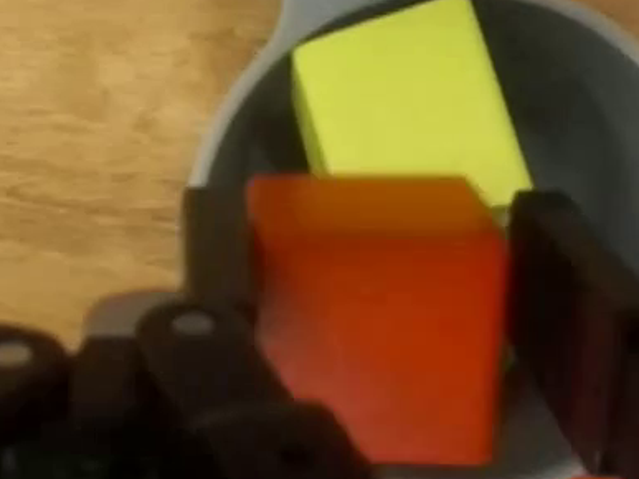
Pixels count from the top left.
> How far back from the lens is the gray pot near [620, 139] in cm? Tell me briefly.
The camera is separated from the gray pot near [620, 139] by 23.4 centimeters.
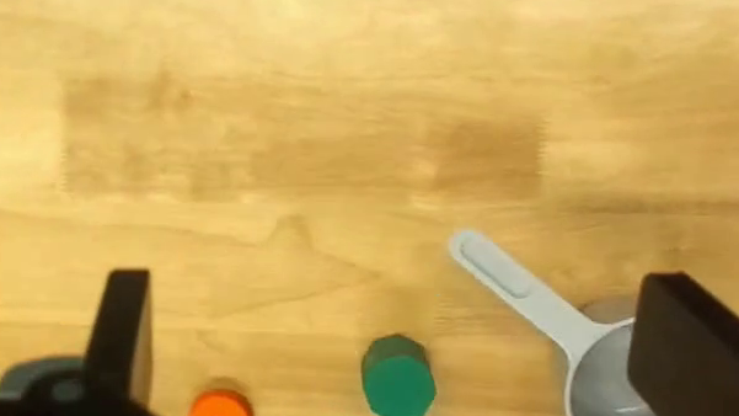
> How far back from the lens is the spot at [653, 193] in cm? Tell me briefly.
The camera is separated from the spot at [653, 193] by 51.8 centimeters.
